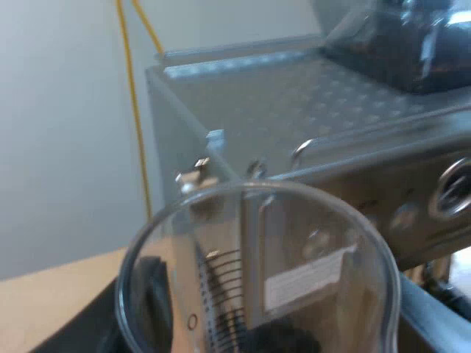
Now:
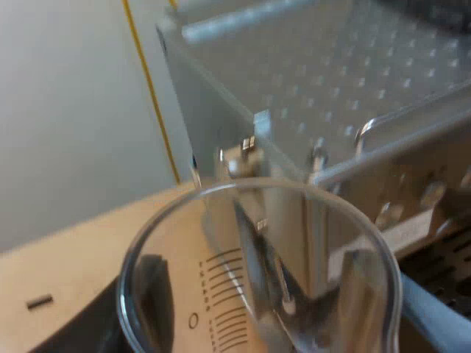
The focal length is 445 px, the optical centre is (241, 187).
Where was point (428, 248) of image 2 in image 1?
hidden
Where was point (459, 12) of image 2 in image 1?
[408, 76]
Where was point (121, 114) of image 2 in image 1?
[111, 166]
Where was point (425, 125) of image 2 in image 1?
[359, 153]
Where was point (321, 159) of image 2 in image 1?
[259, 171]
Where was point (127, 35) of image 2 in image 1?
[128, 94]
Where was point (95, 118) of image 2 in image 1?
[85, 166]
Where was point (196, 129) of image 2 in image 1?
[167, 162]
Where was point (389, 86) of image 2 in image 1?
[336, 124]
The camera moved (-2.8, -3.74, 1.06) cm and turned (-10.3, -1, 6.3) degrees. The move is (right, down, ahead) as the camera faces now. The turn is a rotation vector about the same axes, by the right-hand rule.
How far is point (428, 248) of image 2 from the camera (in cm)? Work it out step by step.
In image 1: hidden, so can't triangulate
Estimated depth ≈ 49.2 cm
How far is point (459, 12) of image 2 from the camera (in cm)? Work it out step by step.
In image 1: (408, 76)
Lens distortion: small
Corrected for the turn = (408, 76) rotated by (10.3, 1, -6.3) degrees = (410, -35)
Parallax in x = 410 - 459 = -49 px
Pixels from centre = 410 - 241 = 169 px
Depth = (focal length × move right - pixels from centre × move ahead) / parallax = (445 × (-2.8) - 169 × 1.06) / (-49) = (-1246 - 179.14) / (-49) = -1425.14 / (-49) = 29.1 cm
